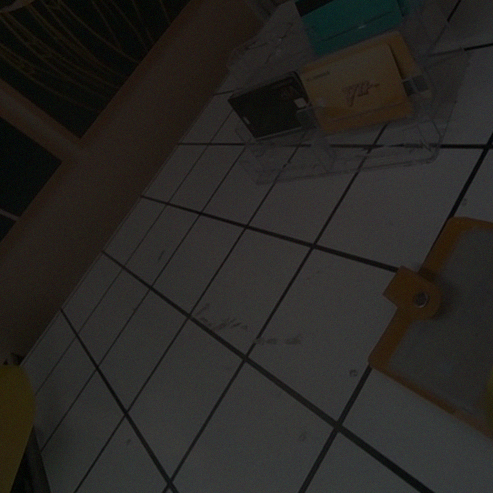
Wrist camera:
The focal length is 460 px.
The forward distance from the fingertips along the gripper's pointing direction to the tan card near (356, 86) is 288 mm.
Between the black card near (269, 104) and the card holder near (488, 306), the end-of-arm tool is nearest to the card holder.
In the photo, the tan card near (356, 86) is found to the right of the gripper.
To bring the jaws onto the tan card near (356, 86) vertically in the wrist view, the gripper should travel 5 mm up.
